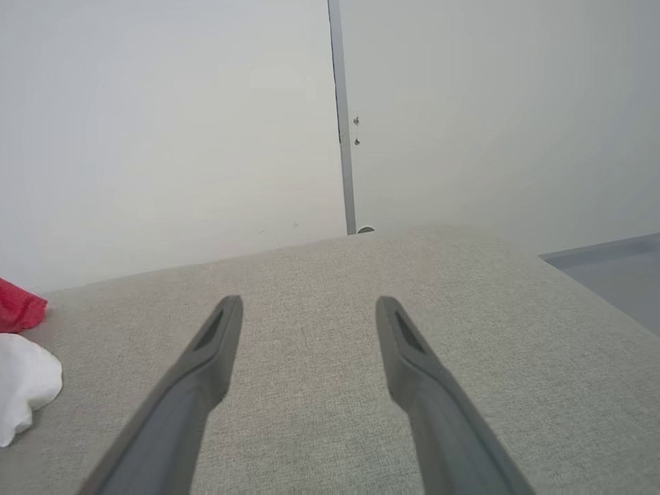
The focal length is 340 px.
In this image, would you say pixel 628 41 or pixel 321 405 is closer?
pixel 321 405

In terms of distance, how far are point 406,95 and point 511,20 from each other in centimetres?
23.1

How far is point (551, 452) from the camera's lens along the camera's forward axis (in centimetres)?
19.8

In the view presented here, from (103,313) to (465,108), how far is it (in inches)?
27.68

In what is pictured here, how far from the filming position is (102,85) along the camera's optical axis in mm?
478

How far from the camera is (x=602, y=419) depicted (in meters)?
0.216

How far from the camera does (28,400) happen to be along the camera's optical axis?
0.225m

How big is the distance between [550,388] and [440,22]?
615 mm

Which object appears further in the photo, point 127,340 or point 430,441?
point 127,340

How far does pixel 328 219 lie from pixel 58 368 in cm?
48.0

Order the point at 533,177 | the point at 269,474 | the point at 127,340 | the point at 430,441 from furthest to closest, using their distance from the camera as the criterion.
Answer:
the point at 533,177 → the point at 127,340 → the point at 269,474 → the point at 430,441

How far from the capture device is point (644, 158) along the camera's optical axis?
0.838m

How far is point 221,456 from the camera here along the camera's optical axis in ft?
0.651

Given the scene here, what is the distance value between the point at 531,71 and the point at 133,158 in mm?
762

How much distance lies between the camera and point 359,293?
1.100ft

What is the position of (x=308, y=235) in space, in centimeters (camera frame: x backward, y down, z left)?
(-66.2, -2.3, 4.3)

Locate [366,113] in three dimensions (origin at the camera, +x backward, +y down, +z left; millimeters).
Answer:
(-644, -250, -66)

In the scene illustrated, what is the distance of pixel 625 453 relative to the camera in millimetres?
197

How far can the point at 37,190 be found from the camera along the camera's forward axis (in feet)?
1.681

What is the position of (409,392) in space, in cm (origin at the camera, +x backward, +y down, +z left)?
(-8.2, 3.4, -1.9)

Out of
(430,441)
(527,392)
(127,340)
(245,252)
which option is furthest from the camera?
(245,252)

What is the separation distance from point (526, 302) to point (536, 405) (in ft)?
0.393

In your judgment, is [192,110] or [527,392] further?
[192,110]
